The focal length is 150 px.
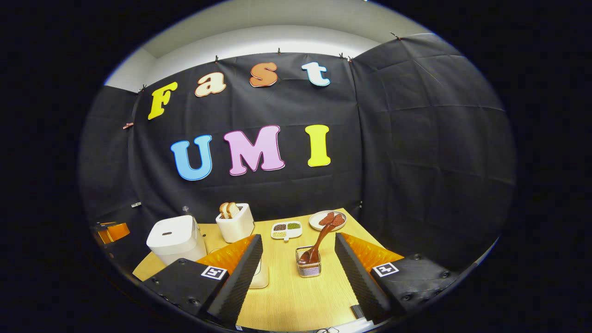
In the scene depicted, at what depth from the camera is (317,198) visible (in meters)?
1.021

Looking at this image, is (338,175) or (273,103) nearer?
(273,103)

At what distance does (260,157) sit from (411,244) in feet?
4.003

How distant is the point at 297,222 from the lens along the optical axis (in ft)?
2.552

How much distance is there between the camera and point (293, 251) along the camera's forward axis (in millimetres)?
544

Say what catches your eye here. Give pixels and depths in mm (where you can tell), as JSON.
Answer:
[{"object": "wooden spoon", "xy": [320, 240], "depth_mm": 417}, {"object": "wire chopstick holder", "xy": [309, 267]}]

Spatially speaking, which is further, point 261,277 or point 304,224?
point 304,224

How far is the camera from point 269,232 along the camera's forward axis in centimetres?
71.5

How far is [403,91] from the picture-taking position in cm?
61.5

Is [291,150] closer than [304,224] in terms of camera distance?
No

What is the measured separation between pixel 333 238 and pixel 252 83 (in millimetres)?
1170

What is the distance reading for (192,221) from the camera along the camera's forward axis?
1.645 feet

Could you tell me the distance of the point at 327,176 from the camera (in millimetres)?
1021

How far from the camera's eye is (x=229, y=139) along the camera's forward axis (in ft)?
2.780

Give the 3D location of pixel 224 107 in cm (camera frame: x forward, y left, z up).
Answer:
(81.1, 48.0, 46.3)

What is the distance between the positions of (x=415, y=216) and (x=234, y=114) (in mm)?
1353

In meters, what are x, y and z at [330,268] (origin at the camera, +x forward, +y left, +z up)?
(0.409, -0.116, -0.398)

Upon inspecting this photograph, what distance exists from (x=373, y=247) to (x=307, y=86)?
3.726 feet
